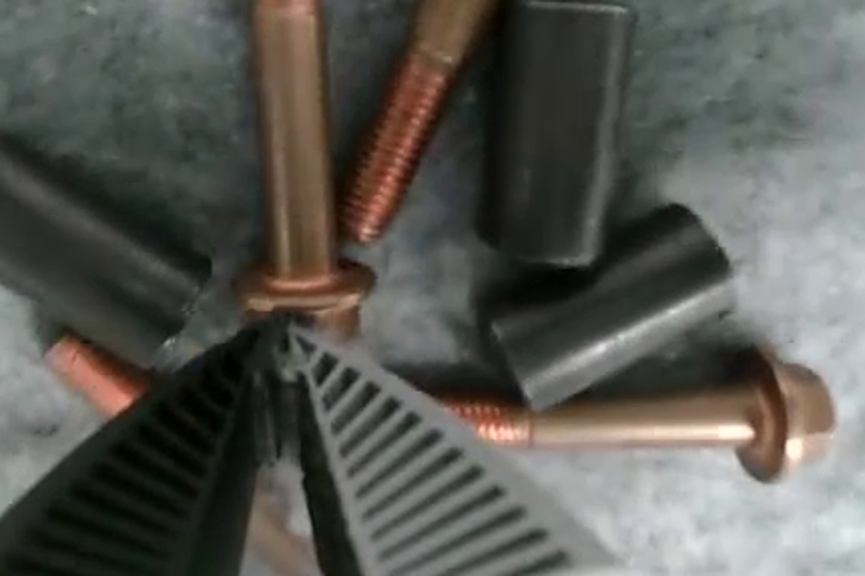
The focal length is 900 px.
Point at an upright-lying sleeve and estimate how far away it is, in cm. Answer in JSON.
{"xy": [556, 131], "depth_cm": 11.9}
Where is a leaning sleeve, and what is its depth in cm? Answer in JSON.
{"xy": [71, 257], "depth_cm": 12.4}
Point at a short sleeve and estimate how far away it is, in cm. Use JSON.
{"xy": [611, 302], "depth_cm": 13.0}
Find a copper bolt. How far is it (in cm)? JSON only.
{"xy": [287, 73], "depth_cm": 12.0}
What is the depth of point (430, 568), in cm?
8.4
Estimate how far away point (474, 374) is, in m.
0.144
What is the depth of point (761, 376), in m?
0.139
